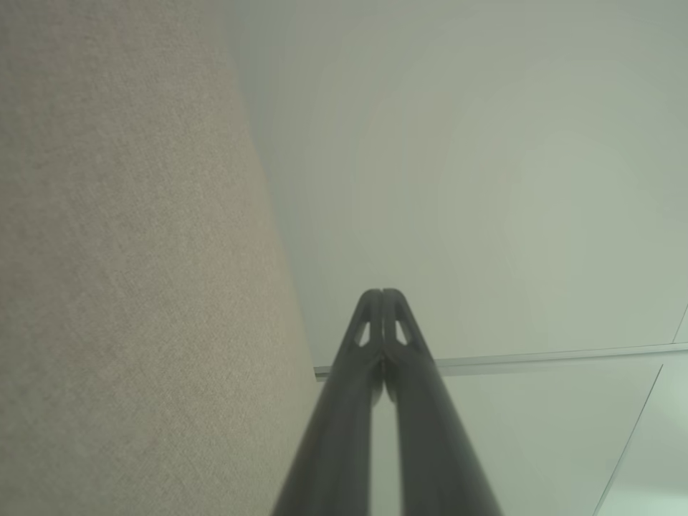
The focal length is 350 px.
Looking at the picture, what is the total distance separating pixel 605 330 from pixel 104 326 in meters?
1.04

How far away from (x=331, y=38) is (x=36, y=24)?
579 mm

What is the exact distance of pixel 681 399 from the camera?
0.89 m

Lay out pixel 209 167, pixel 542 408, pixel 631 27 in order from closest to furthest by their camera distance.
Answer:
pixel 209 167 < pixel 631 27 < pixel 542 408

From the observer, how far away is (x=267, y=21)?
650 mm

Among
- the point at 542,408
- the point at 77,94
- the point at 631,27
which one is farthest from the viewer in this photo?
the point at 542,408

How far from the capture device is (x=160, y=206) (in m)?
0.23

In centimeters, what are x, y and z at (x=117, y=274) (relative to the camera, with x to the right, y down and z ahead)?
(-11.3, 0.8, 18.8)

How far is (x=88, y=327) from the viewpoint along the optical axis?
0.554 feet

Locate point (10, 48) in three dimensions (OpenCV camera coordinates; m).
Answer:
(-0.129, -0.081, 0.146)

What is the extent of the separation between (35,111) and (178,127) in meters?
0.11

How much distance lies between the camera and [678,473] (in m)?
1.04

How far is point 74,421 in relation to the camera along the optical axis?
0.16 m

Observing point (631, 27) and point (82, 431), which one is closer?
point (82, 431)

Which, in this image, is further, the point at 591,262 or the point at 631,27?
the point at 591,262

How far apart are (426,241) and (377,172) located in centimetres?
19.2

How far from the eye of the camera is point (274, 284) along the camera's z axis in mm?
416

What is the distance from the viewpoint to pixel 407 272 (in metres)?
0.84

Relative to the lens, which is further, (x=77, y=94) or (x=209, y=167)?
(x=209, y=167)

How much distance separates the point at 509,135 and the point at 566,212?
21.5cm

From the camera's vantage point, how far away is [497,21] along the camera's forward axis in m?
0.58

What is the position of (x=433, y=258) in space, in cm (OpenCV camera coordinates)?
(21.4, 0.1, 80.9)

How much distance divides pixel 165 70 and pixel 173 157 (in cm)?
5.9
